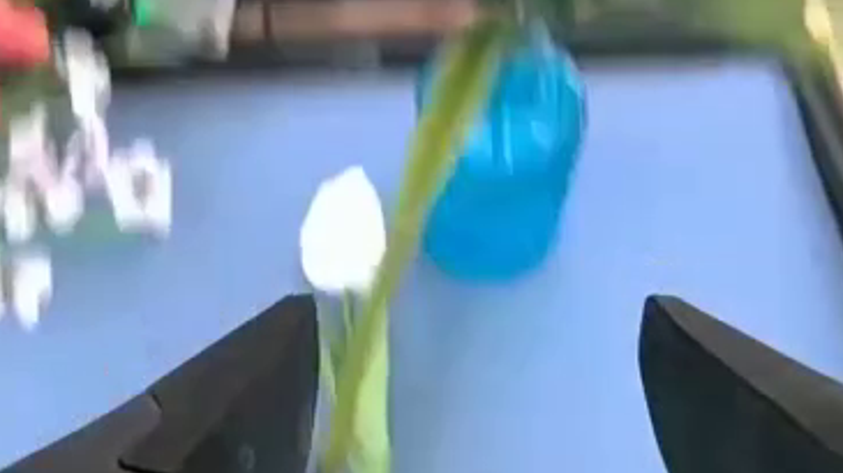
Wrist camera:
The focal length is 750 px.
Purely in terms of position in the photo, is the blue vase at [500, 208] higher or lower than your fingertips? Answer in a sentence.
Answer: The blue vase at [500, 208] is higher in the photo.
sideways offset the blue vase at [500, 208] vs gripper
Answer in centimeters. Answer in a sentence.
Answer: The lateral move that lines the hand up with the blue vase at [500, 208] is 2.2 cm right.
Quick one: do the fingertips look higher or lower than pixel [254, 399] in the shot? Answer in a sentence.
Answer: The fingertips are higher in the shot.
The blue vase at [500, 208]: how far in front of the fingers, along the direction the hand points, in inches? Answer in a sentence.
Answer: The forward distance from the fingertips along the gripper's axis to the blue vase at [500, 208] is 6.7 in.
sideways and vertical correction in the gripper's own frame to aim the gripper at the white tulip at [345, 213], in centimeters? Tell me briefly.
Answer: The gripper should go 4.0 cm left and 5.8 cm down.
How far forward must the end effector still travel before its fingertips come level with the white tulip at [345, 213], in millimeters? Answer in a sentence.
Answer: Only counting the approach direction, the white tulip at [345, 213] is forward of the fingertip plane by 195 mm.
